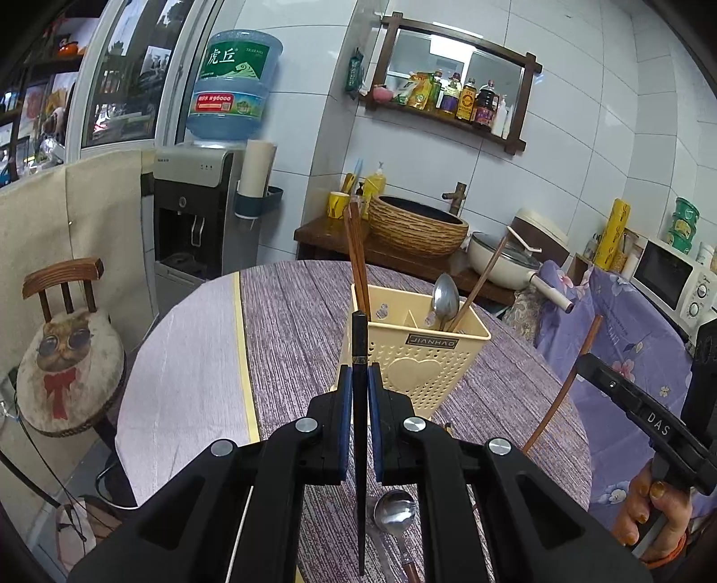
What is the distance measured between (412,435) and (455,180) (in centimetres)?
127.0

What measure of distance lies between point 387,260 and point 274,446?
2.712 feet

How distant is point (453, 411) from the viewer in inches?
14.12

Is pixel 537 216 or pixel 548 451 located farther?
pixel 537 216

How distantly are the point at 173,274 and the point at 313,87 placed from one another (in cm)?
79.8

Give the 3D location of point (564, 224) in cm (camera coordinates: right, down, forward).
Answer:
(103.6, -38.7, 106.7)

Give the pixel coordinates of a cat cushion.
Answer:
(67, 350)

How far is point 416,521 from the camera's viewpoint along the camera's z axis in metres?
0.210

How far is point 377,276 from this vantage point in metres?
0.689

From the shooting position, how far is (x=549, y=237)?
0.905 meters

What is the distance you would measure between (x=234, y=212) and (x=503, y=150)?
1.147 meters

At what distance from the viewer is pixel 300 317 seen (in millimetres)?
466

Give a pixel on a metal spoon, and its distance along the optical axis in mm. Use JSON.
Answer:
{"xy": [444, 298], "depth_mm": 299}

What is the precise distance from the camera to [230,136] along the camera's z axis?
2.207 ft

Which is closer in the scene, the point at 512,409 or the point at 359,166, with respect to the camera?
the point at 512,409

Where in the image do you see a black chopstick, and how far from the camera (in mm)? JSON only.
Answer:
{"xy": [360, 341], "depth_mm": 116}

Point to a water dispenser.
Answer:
(202,211)

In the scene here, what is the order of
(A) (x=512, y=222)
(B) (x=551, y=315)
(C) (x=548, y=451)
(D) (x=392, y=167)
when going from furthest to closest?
(D) (x=392, y=167) > (A) (x=512, y=222) > (B) (x=551, y=315) > (C) (x=548, y=451)

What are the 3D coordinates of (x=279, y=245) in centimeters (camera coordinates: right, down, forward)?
(-30.2, -21.0, 99.6)

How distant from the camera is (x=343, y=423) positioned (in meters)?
0.081

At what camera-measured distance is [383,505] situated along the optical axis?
0.207 meters

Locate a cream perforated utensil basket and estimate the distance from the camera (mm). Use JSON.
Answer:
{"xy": [430, 359], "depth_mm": 260}
